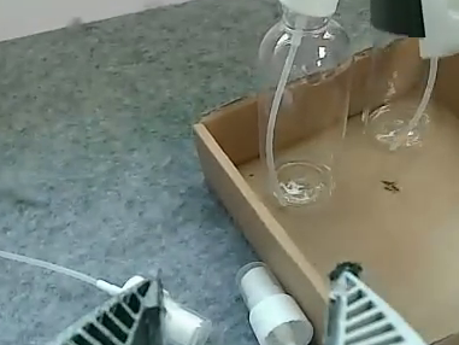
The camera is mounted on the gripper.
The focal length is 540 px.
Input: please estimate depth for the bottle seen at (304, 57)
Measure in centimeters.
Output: 22.6
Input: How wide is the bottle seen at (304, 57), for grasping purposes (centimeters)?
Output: 4.2
